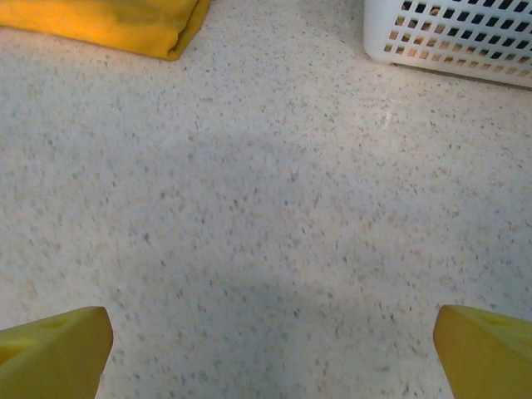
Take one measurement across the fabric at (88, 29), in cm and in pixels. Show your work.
Actual size ≈ 15.2 cm
Opposite edges: (28, 29), (198, 29)
Size in pixels = 198 − 28 = 170 px
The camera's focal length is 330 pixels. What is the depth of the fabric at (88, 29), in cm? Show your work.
Depth = focal length × actual size / size in pixels = 330 × 15.2 / 170 = 29.5 cm
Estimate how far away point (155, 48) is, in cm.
28.0
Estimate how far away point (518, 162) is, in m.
0.25
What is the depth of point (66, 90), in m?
0.26
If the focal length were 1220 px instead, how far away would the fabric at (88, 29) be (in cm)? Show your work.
Depth = focal length × actual size / size in pixels = 1220 × 15.2 / 170 = 109.1 cm
